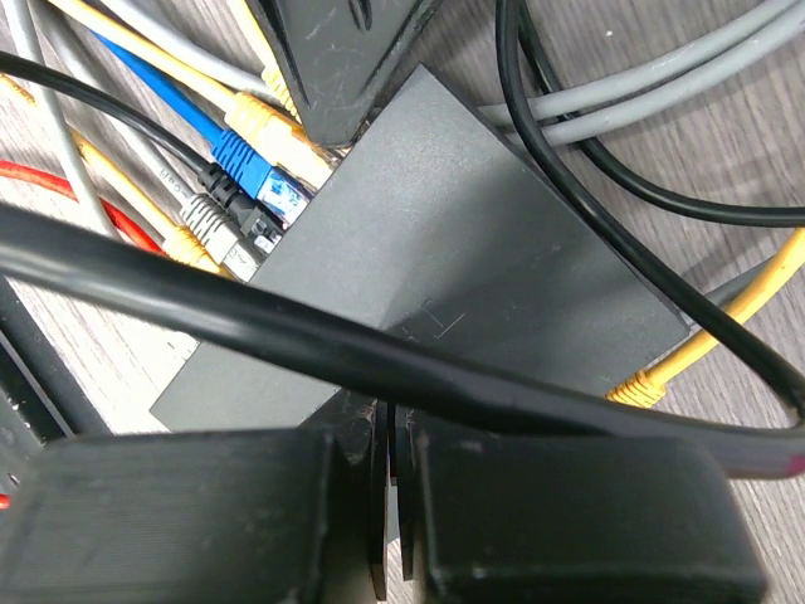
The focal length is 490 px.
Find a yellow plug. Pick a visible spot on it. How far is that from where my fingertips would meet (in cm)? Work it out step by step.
Where the fingertips would meet: at (395, 361), depth ≈ 14.9 cm
Yellow plug: at (269, 131), depth ≈ 14.9 cm
Forward = object depth - fingertip depth = 14.9 - 14.9 = 0.0 cm
Right of the fingertips ≈ -3.8 cm
Down from the fingertips ≈ -7.0 cm
Total distance = sqrt(forward^2 + right^2 + down^2) = sqrt(0.0^2 + (-3.8)^2 + (-7.0)^2) = 8.0 cm
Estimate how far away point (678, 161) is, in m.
0.147
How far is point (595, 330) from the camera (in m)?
0.136
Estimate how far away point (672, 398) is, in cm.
16.9
